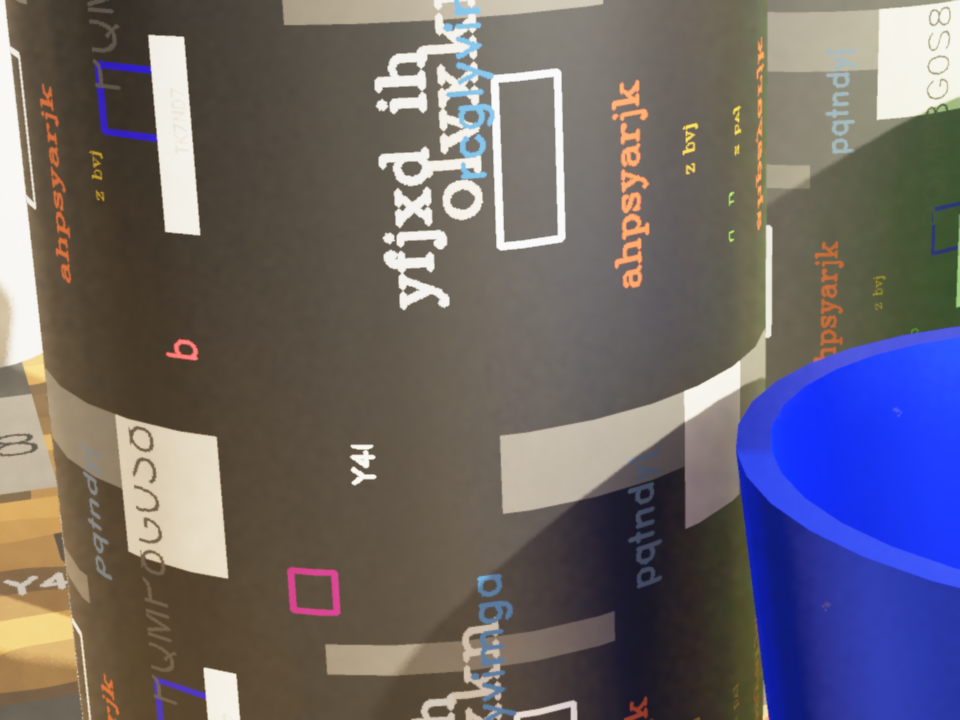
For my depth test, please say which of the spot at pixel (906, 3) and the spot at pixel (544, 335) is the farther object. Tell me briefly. The spot at pixel (906, 3), I'd say.
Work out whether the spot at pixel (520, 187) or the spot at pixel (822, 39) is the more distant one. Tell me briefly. The spot at pixel (822, 39) is more distant.
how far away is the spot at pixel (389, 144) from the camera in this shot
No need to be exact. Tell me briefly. Roughly 18 cm from the viewpoint.
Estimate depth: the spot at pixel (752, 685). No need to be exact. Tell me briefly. 22 cm or so.
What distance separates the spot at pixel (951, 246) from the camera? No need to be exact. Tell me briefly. Around 41 cm.
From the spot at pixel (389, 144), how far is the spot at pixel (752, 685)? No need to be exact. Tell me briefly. My estimate is 8 cm.
